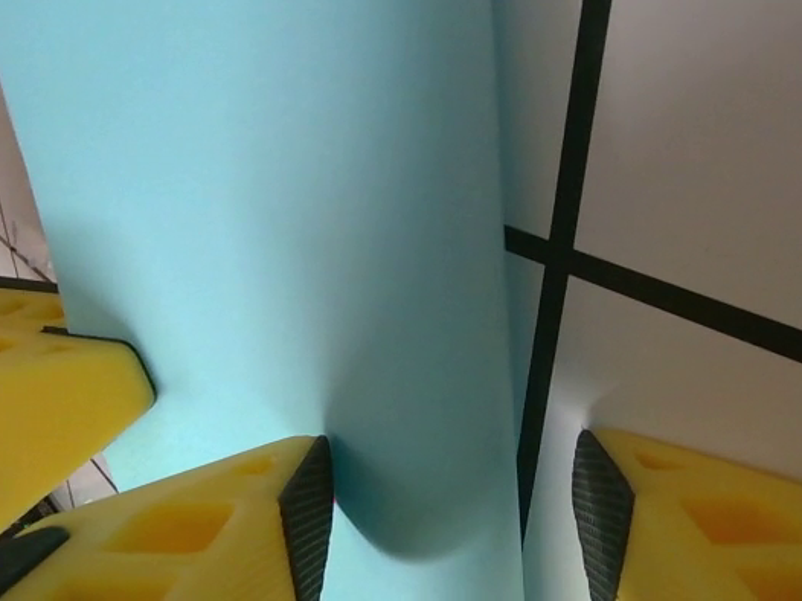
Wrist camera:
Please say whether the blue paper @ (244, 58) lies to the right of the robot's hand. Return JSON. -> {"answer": false}
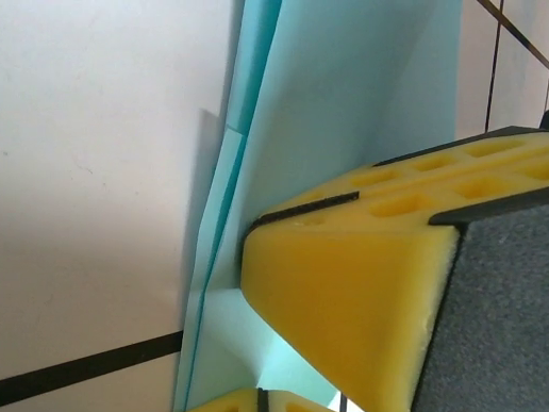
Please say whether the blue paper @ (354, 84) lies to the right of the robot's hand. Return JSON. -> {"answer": true}
